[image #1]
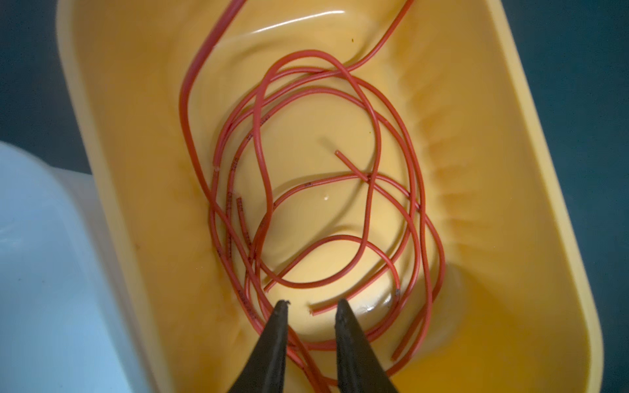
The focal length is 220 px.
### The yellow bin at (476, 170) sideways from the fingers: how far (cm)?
Estimate: 8.4 centimetres right.

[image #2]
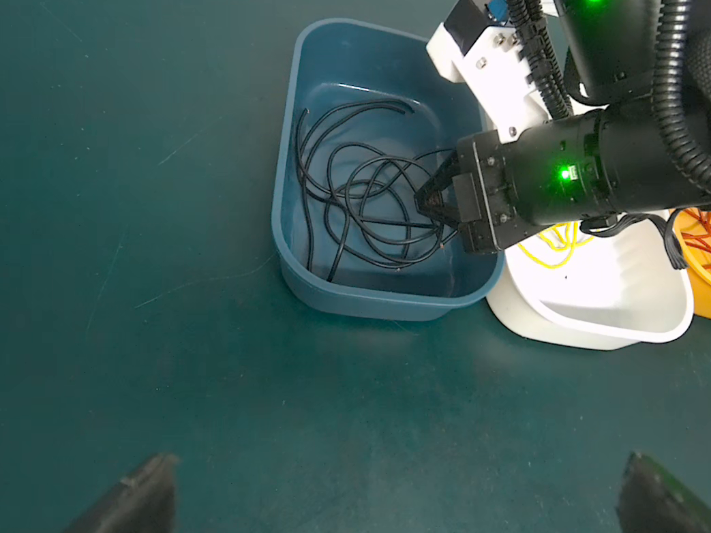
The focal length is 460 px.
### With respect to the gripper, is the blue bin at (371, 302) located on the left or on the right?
Confirmed: left.

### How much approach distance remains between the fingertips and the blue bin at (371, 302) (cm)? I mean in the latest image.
17.6 centimetres from the fingertips.

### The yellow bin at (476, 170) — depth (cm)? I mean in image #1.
11.0 centimetres or so.

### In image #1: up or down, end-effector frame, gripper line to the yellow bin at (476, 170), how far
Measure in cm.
Estimate: 4.6 centimetres up.

